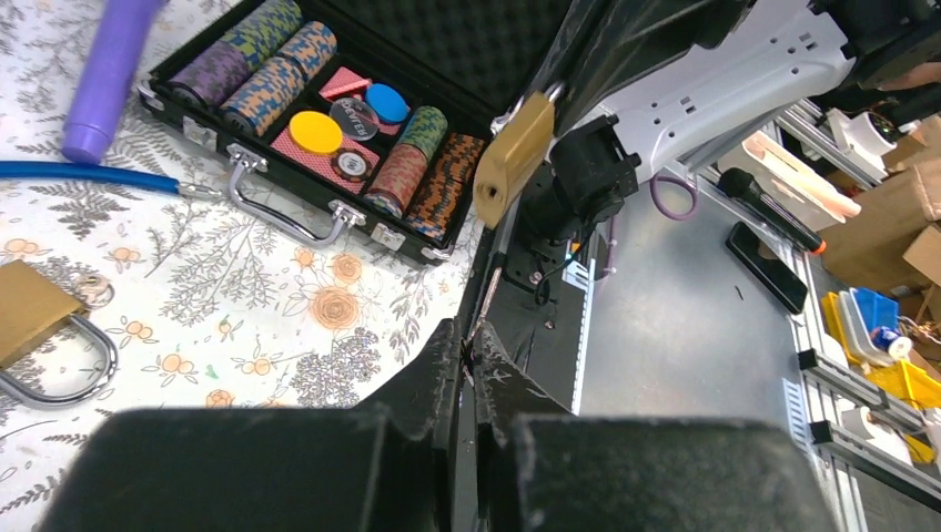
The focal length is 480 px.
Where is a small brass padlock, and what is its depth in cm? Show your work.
Location: (40, 309)
Endpoints: (58, 287), (58, 406)
Apparent size = 406 - 287 = 119 px
Real size ~ 7.8 cm
Distance = focal length * real size / apparent size = 480 * 7.8 / 119 = 31.5 cm
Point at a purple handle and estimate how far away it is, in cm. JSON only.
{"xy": [95, 110], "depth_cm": 36.8}
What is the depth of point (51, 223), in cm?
34.6
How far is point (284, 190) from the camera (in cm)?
44.6
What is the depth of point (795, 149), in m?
1.162
